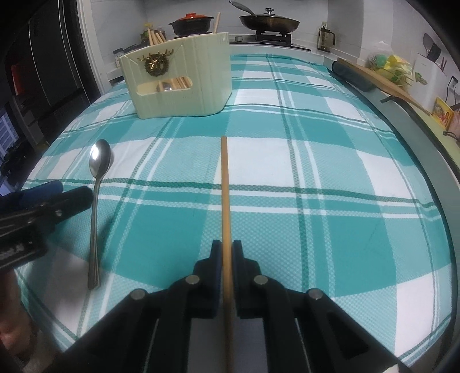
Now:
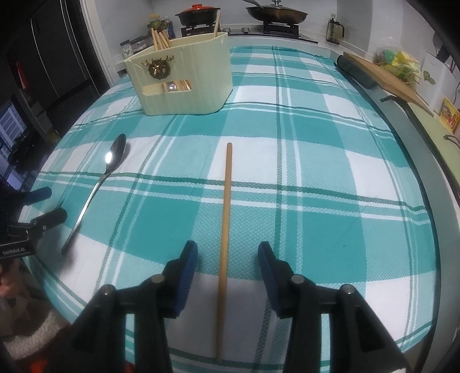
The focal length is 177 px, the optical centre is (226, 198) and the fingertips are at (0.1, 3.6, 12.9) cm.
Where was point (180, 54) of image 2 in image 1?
[181, 48]
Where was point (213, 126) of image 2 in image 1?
[215, 127]
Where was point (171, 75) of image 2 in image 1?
[169, 71]
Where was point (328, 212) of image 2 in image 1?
[352, 215]
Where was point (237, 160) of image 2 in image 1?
[246, 162]
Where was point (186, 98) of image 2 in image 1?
[184, 97]
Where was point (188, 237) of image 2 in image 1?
[195, 253]
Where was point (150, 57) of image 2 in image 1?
[147, 52]
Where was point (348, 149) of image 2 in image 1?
[359, 149]
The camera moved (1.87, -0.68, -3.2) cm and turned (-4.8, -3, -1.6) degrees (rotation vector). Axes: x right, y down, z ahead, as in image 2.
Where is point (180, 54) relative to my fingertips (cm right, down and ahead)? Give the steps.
In image 1: (181, 48)
Lens distortion: too large to triangulate
Depth ≈ 17.3 cm
Right of the camera ≈ -6.3 cm
Down from the camera ≈ -19.3 cm
From the fingertips = (right, down, depth) - fingertips = (-6.3, -19.3, 17.3) - (0.1, 3.6, 12.9) = (-6.4, -22.9, 4.4) cm
Between the fingers? no
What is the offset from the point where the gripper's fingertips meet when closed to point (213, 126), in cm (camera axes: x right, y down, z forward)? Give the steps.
In image 1: (215, 127)
Lens distortion: small
Corrected for the turn = (215, 127) rotated by (4.8, 3, 1.6) degrees = (226, 109)
Parallax in y = 109 - 126 = -17 px
Pixels from centre = 109 - 198 = -89 px
Depth = (focal length · move down - pixels from centre · move ahead) / parallax = (177 · (-0.68) - (-89) · (-3.2)) / (-17) = (-120.36 - 284.8) / (-17) = -405.16 / (-17) = 23.8 cm
Right of the camera ≈ -1.9 cm
Down from the camera ≈ -10.2 cm
From the fingertips = (right, down, depth) - fingertips = (-1.9, -10.2, 23.8) - (0.1, 3.6, 12.9) = (-2.0, -13.8, 10.9) cm
Between the fingers? no
